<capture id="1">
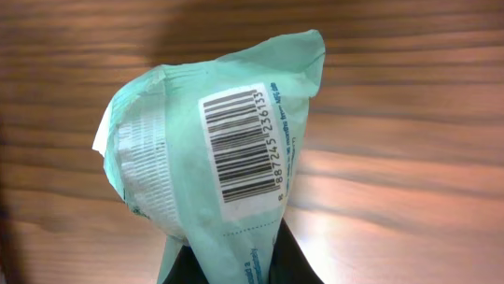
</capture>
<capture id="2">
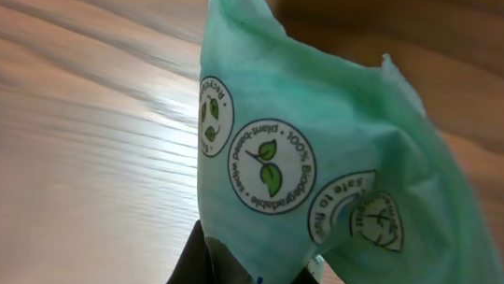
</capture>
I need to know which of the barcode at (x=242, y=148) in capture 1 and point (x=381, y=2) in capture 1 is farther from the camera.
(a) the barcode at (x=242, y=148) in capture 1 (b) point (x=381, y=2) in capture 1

(b)

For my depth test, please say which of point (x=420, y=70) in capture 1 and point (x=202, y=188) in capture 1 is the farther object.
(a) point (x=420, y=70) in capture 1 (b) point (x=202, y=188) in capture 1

(a)

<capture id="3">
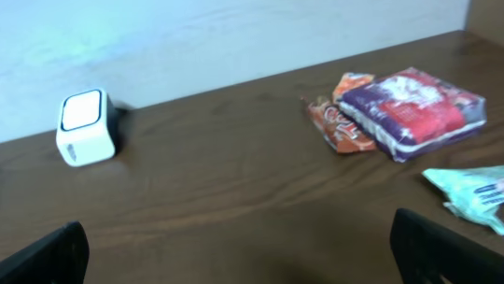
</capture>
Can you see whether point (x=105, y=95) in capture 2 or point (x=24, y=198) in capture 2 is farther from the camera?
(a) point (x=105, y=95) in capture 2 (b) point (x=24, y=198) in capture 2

(b)

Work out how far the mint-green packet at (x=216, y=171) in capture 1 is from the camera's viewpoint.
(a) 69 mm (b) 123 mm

(a)

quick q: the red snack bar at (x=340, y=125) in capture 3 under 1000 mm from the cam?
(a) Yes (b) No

(a)

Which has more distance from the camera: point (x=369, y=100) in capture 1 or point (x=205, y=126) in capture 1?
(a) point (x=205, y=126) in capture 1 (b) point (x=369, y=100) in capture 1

(b)

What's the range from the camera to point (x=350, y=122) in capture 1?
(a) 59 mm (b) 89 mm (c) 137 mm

(c)

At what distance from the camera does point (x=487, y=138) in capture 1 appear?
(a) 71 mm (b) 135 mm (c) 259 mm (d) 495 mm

(b)

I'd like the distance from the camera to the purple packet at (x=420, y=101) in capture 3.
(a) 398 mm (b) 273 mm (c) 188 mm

(a)

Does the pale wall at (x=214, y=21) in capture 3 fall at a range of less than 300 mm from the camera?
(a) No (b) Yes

(a)

